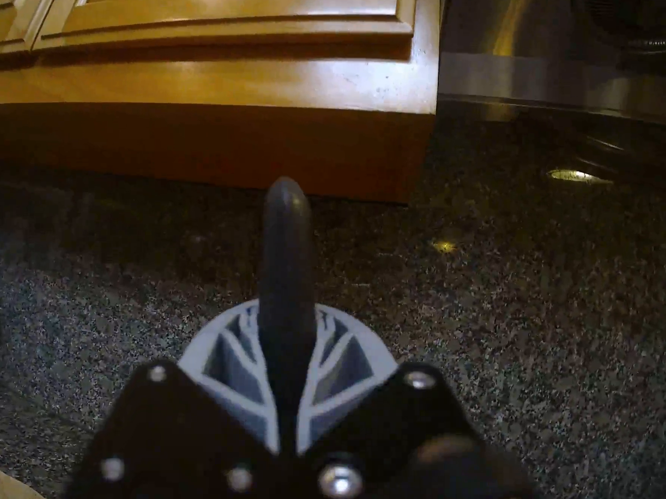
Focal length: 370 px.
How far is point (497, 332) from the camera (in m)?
0.464
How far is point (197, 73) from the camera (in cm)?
33.7
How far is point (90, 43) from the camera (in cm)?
36.0
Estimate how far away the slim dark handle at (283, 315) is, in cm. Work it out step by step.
True size ≈ 1.6 cm
Opposite edges: (258, 315), (314, 315)
Size in pixels = 314 - 258 = 56 px
Depth = focal length * true size / size in pixels = 370 * 1.6 / 56 = 10.6 cm
